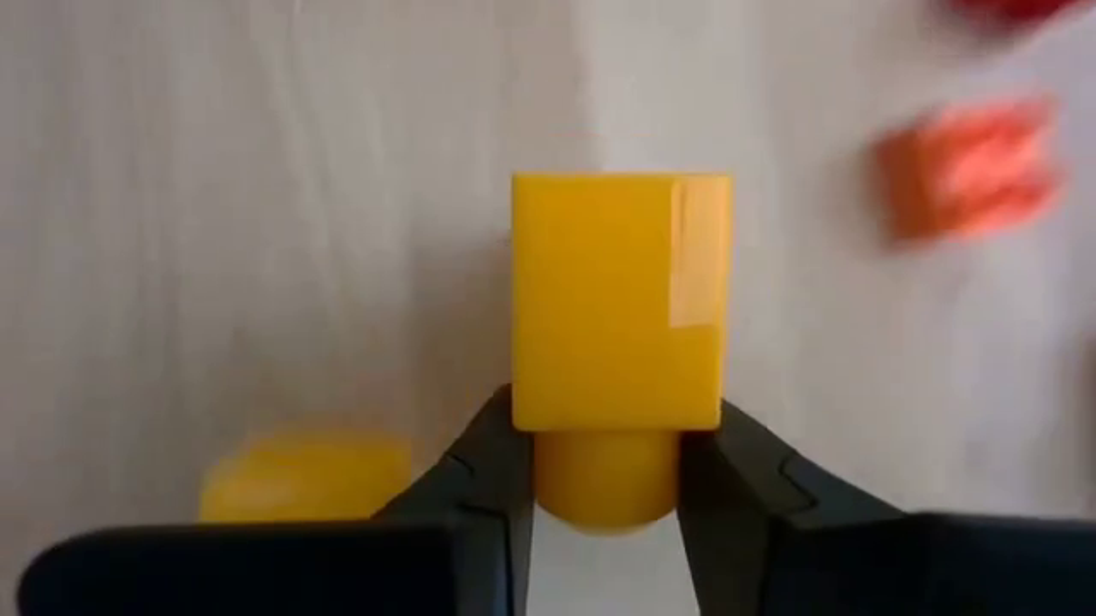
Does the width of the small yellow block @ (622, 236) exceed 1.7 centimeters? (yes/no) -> Yes
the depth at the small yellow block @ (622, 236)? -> Around 77 millimeters
